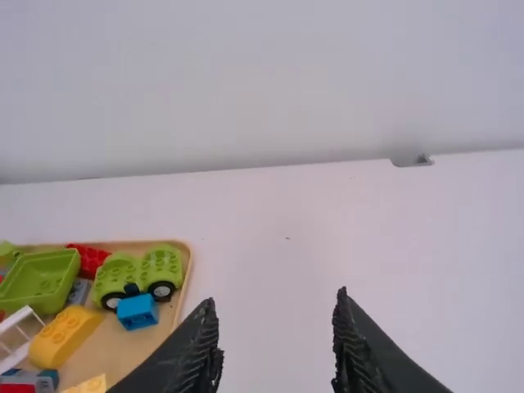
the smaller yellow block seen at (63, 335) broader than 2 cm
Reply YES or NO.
YES.

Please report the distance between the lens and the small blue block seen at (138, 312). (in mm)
Roughly 309 mm.

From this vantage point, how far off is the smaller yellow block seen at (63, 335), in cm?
Roughly 29.9 cm.

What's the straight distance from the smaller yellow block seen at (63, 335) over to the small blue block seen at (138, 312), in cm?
Roughly 7.1 cm.

